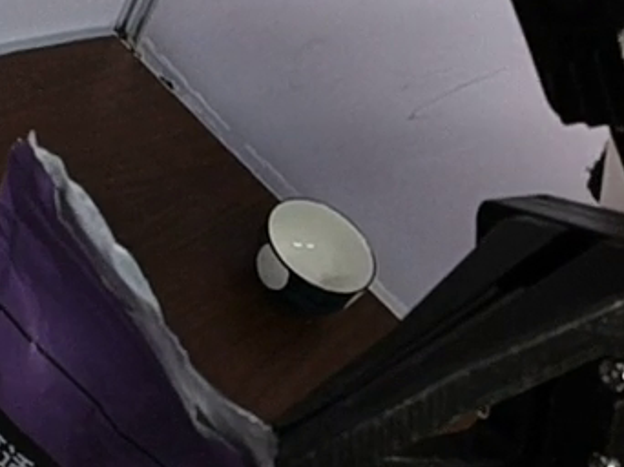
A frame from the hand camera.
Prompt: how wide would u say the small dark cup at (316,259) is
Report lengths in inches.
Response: 4.1 in

